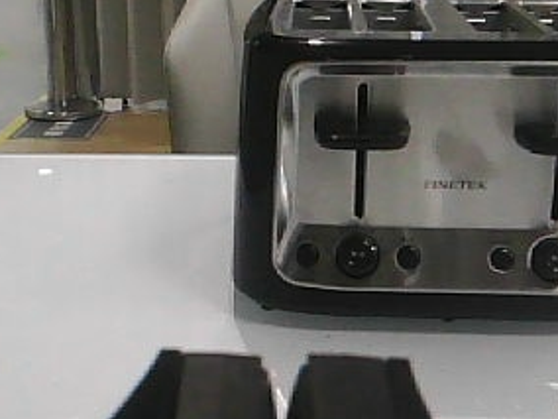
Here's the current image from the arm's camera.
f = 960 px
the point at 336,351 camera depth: 22 inches
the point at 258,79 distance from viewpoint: 22 inches
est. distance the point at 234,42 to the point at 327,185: 39 inches
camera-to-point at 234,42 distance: 60 inches
